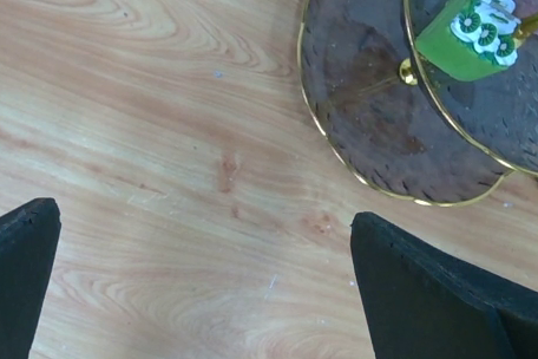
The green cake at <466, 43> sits 8.8 in from the gripper's fingertips.
